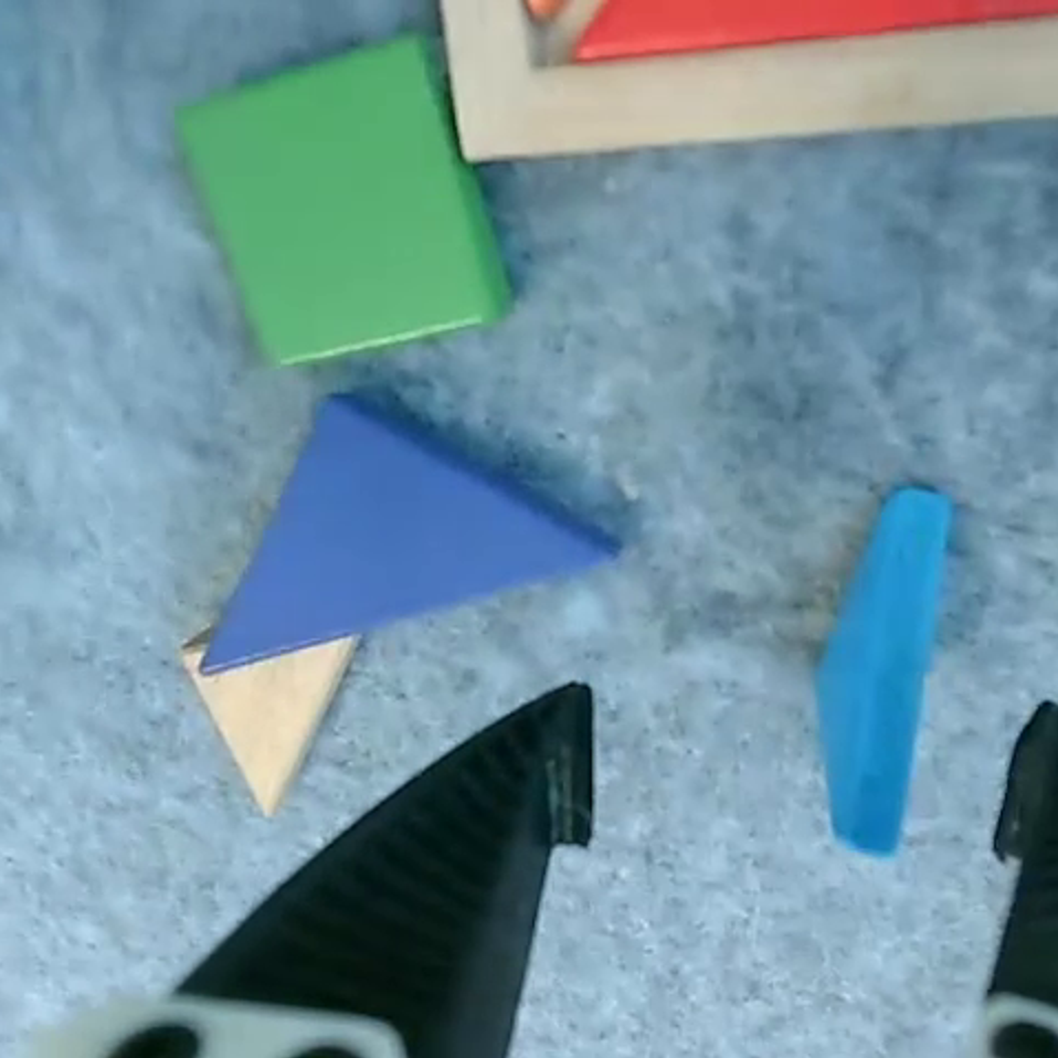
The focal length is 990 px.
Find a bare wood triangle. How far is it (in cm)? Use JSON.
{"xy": [270, 707], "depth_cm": 16.4}
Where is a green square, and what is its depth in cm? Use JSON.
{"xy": [341, 197], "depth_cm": 12.7}
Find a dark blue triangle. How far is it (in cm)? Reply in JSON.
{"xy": [394, 533], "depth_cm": 14.3}
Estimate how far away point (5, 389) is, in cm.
15.7
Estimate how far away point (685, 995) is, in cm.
17.9
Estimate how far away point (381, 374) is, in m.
0.145
